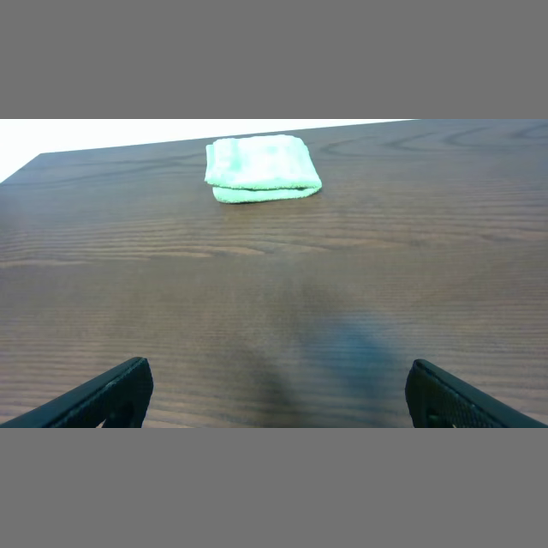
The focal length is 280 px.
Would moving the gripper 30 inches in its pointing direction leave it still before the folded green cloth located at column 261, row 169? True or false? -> False.
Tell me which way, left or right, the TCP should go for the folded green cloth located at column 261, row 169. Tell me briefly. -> I'm going with left.
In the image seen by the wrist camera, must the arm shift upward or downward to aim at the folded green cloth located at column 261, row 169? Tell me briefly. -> In the picture, up.
